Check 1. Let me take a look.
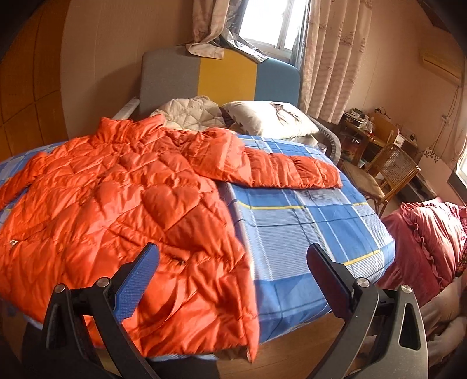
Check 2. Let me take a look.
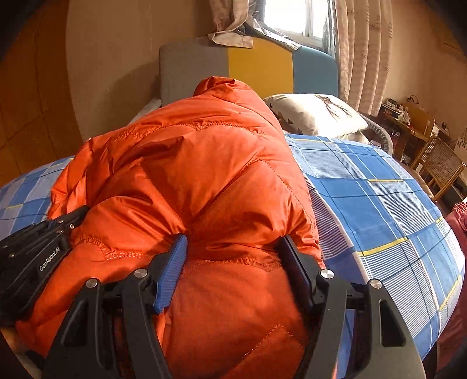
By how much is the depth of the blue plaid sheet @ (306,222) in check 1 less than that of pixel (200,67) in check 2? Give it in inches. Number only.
17.5
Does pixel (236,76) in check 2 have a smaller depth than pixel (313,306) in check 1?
no
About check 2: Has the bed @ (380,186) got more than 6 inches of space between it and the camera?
yes
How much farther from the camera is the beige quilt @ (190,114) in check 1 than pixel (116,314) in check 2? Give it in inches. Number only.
32.4
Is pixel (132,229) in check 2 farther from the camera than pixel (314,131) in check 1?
no
